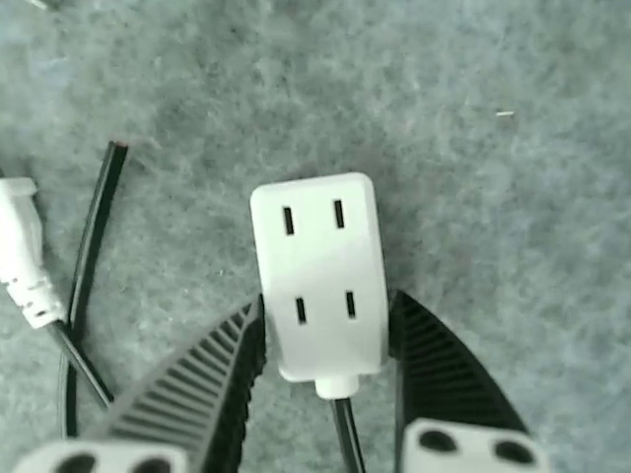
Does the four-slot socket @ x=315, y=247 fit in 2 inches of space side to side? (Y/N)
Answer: Y
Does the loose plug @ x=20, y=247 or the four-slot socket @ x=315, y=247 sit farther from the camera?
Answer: the loose plug
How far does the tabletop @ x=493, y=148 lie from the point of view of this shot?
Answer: roughly 4.8 inches
